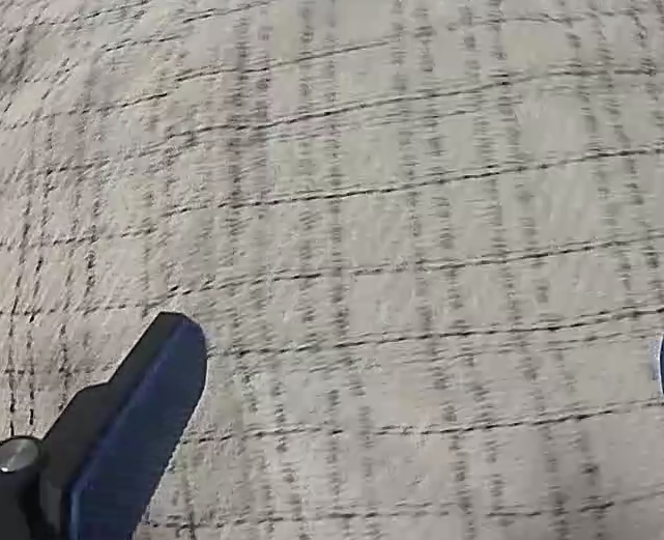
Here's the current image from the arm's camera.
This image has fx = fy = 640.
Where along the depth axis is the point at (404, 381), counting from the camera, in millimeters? The depth is 252 millimeters.
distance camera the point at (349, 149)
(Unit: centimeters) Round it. Close to 28 centimeters.
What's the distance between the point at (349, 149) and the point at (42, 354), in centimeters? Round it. Estimated: 19 centimeters.
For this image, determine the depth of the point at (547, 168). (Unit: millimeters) It's roughly 258 millimeters from the lens.
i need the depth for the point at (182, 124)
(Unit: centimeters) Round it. The depth is 31 centimeters.
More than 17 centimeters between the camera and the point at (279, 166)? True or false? True
